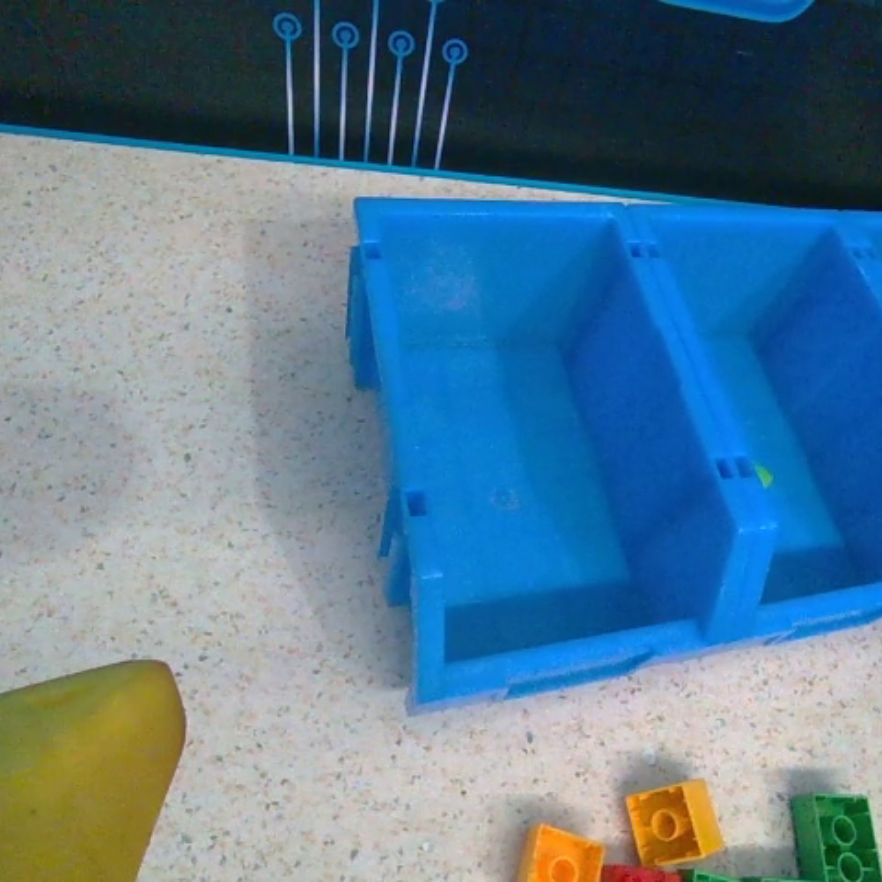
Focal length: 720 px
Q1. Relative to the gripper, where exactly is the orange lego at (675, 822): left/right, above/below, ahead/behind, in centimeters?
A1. 6.9 right / 24.3 down / 15.2 forward

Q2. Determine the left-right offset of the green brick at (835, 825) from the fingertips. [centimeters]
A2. 15.1 right

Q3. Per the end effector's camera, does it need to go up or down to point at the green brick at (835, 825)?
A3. down

